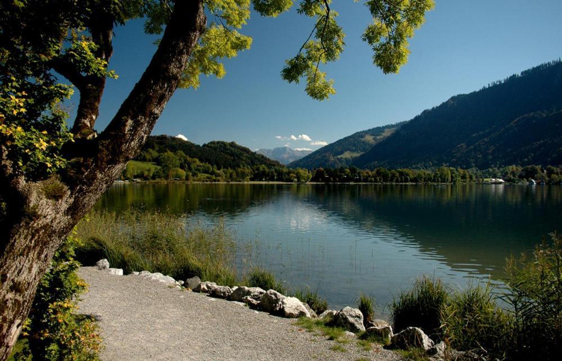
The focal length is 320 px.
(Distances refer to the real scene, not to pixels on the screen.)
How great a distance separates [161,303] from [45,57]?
6519 mm

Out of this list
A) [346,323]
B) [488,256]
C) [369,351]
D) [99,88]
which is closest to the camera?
[99,88]

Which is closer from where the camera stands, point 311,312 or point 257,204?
point 311,312

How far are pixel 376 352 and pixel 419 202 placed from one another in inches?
2326

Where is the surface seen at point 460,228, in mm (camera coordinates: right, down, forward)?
(17591, 4652, 31250)

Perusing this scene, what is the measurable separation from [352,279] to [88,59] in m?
13.4

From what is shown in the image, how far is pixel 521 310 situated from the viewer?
18.6 feet

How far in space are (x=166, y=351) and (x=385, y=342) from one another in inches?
179

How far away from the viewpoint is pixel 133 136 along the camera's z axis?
138 inches

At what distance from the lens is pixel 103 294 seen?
888cm

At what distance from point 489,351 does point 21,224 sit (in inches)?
268

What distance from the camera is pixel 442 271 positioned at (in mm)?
16734

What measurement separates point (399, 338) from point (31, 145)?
727cm

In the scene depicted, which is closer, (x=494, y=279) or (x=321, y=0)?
(x=321, y=0)

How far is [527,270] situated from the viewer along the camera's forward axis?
587 cm

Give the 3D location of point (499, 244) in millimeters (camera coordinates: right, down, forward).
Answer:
(16267, 4752, 23766)

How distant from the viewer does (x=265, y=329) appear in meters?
7.38

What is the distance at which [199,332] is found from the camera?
6988 mm

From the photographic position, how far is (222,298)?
973 cm

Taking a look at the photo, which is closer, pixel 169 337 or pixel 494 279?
pixel 169 337

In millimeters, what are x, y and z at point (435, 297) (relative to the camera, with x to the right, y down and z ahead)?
(4338, 3283, 8938)

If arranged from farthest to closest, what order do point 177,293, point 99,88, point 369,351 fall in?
point 177,293 > point 369,351 > point 99,88

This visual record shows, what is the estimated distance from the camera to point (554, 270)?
5602 millimetres
